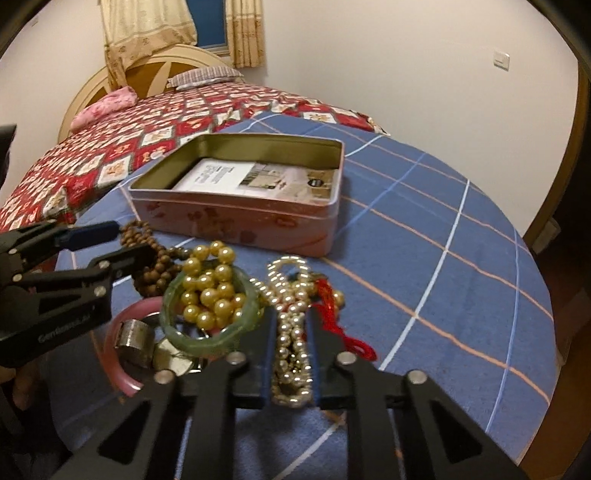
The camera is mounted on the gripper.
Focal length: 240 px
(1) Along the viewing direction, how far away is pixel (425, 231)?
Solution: 8.4in.
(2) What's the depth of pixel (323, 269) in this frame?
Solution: 7.0in.
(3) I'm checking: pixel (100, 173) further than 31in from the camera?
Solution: No.
